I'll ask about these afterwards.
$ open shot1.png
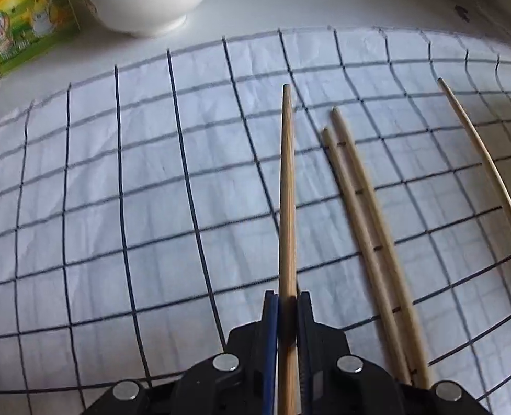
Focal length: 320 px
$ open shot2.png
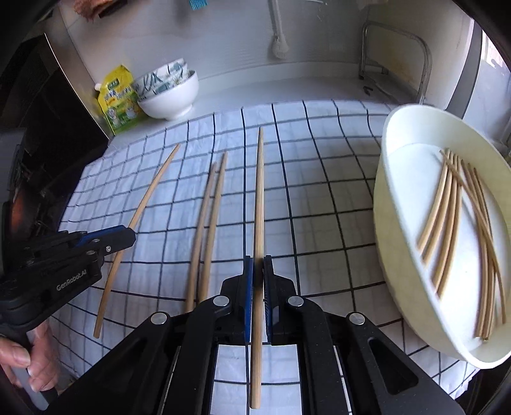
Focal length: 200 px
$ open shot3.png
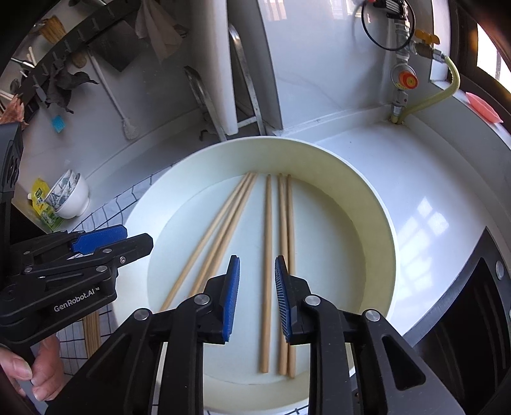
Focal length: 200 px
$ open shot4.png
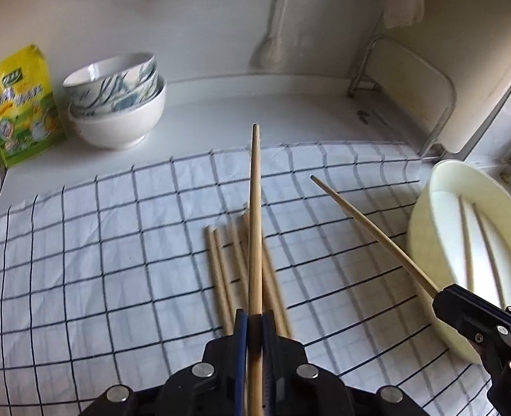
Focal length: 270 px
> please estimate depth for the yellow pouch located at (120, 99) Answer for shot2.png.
The yellow pouch located at (120, 99) has a depth from the camera of 0.340 m.
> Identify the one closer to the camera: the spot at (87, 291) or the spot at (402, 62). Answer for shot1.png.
Looking at the spot at (87, 291) and the spot at (402, 62), the camera sits closer to the spot at (87, 291).
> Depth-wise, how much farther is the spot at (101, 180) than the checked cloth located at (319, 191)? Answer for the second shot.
The range offset of the spot at (101, 180) beyond the checked cloth located at (319, 191) is 0.101 m.
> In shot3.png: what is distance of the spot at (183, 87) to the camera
From where the picture was taken, the spot at (183, 87) is about 0.381 m away.
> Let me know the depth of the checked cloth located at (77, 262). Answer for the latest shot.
The checked cloth located at (77, 262) has a depth from the camera of 0.236 m.
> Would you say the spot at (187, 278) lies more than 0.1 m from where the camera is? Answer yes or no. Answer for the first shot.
yes
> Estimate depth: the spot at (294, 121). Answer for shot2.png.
In camera coordinates, the spot at (294, 121) has a depth of 0.257 m.
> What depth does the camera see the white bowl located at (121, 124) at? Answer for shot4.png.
From where the picture was taken, the white bowl located at (121, 124) is about 0.284 m away.
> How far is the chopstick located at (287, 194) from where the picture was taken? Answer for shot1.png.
As far as I can tell, the chopstick located at (287, 194) is 0.144 m from the camera.
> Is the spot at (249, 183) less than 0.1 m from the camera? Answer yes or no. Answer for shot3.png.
no
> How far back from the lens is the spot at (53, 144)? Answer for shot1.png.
Along the camera's viewing axis, the spot at (53, 144) is 0.222 m out.
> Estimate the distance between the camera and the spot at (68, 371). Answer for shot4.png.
The distance from the camera to the spot at (68, 371) comes out to 0.169 m.
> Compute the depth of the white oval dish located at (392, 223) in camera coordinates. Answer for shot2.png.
Relative to the camera, the white oval dish located at (392, 223) sits at a depth of 0.102 m.
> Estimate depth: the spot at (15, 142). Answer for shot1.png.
The image puts the spot at (15, 142) at a depth of 0.224 m.
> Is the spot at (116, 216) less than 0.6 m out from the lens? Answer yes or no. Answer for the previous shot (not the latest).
yes
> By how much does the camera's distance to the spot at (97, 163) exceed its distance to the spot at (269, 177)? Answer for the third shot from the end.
The spot at (97, 163) is more remote from the camera than the spot at (269, 177) by 0.106 m.
